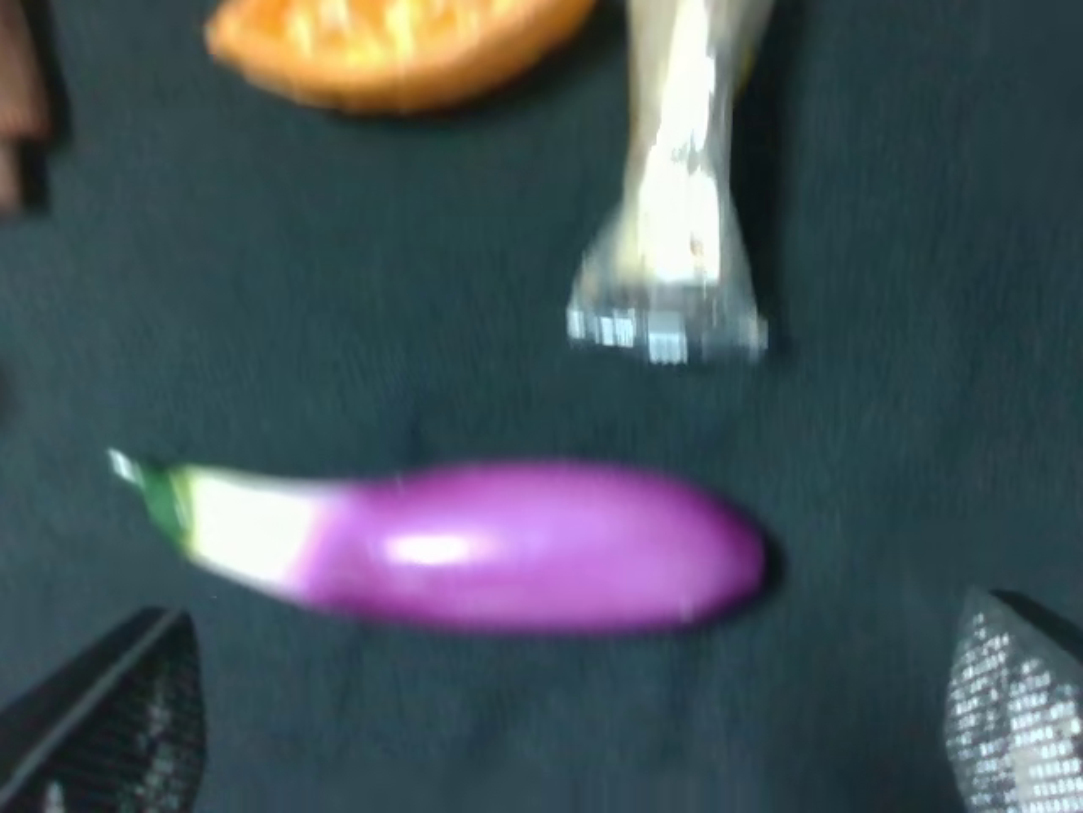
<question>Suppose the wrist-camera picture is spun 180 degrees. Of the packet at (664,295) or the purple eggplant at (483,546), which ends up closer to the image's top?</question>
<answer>the purple eggplant</answer>
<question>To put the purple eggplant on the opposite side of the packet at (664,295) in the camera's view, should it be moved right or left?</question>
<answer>right</answer>
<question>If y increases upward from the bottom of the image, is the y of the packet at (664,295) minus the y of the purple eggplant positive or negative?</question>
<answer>positive</answer>
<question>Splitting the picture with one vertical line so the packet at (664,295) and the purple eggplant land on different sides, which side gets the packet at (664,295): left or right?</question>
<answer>right</answer>
